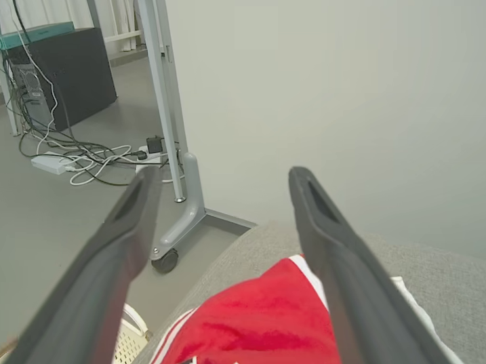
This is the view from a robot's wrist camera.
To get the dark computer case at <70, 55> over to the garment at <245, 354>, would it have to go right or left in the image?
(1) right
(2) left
(1) right
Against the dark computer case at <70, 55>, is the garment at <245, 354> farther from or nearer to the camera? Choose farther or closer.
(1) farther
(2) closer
(2) closer
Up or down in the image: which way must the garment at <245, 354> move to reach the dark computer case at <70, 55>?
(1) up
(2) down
(1) up
